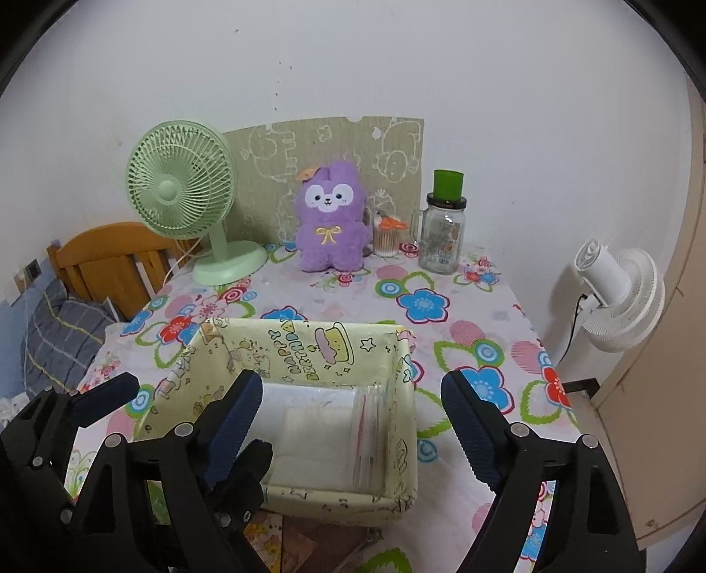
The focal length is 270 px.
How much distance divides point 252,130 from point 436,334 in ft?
1.787

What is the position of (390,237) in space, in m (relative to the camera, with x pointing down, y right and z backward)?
(-0.128, 0.079, -0.523)

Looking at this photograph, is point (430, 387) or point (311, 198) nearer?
point (430, 387)

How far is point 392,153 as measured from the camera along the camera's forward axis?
498mm

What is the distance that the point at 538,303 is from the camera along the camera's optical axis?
0.677m

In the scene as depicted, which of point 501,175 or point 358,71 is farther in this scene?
point 501,175

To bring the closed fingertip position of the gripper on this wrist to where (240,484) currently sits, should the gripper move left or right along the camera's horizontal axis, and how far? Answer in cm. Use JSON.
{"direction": "left", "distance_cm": 4.1}

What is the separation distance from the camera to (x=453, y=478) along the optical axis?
201 mm

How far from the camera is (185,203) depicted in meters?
0.353

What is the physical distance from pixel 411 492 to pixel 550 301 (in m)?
0.802

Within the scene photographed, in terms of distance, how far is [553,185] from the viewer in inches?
18.79

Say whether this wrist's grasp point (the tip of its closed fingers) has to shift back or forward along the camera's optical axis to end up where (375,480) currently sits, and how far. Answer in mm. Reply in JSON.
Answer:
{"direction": "forward", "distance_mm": 50}

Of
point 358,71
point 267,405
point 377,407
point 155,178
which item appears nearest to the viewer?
point 377,407

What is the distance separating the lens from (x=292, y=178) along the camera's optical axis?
542 millimetres

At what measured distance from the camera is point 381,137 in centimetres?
47.9

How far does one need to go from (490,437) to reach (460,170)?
57.5cm

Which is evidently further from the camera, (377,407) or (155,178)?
(155,178)

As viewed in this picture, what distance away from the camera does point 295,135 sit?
19.06 inches

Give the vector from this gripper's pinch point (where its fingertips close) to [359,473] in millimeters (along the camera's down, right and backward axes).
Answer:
(99, 6, -56)

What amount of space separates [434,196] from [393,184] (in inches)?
5.43

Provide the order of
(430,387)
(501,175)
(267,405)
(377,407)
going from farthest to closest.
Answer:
(501,175)
(430,387)
(267,405)
(377,407)

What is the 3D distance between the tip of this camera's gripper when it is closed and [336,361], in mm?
127

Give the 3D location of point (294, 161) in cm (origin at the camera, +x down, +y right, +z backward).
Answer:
(-30.1, -12.1, -51.9)

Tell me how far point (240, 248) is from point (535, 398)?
1.988 feet

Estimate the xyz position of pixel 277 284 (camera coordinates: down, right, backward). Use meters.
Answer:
(-0.033, -0.134, -0.483)

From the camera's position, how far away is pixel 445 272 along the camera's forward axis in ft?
1.572

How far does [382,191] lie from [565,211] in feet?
1.595
